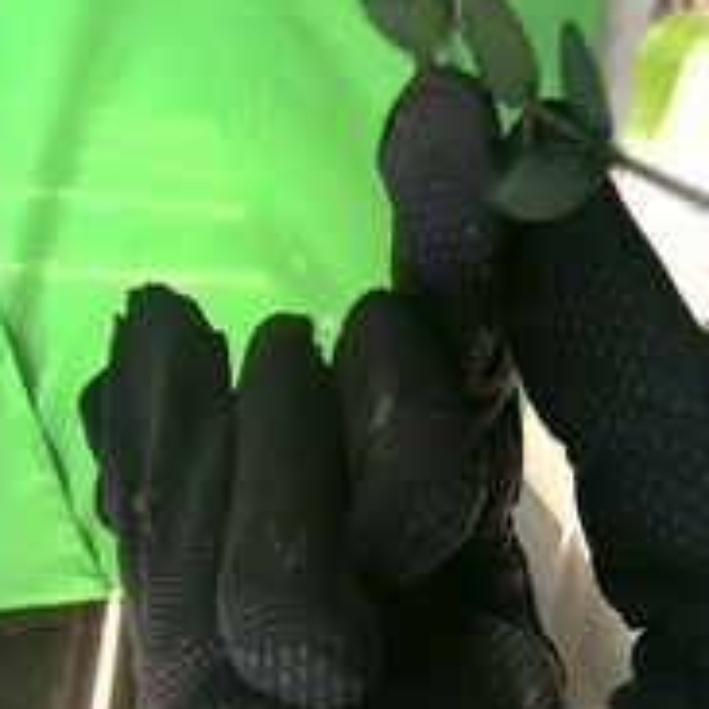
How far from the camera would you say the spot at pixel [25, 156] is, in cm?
That's 100.3 cm.
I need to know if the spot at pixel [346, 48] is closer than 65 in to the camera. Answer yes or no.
Yes.
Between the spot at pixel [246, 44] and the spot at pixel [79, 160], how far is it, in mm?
Straight line: 436 mm.
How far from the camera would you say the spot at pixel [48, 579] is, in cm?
119.2 cm.
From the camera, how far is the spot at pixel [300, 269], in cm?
Estimated at 123.3 cm.
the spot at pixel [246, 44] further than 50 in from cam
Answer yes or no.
No.
